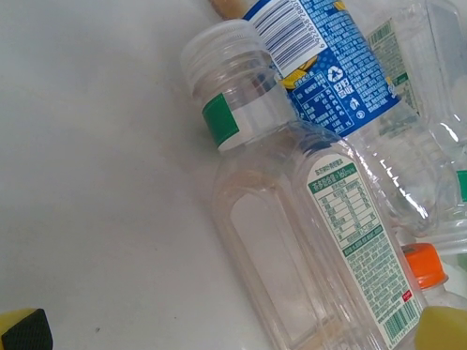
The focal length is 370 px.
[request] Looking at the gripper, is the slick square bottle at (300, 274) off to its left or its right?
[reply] Right
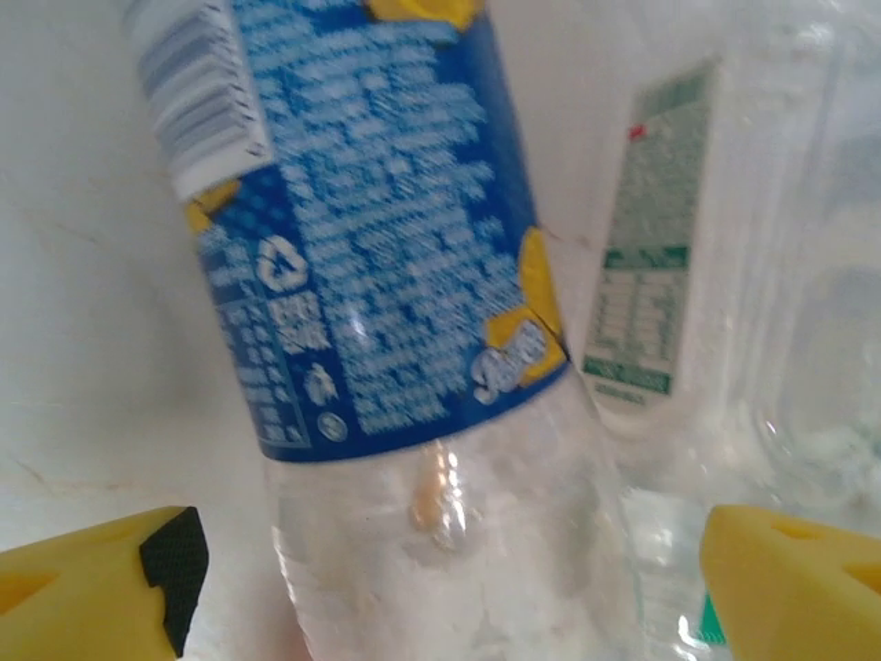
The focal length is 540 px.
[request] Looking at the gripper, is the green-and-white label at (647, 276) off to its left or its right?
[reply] Right
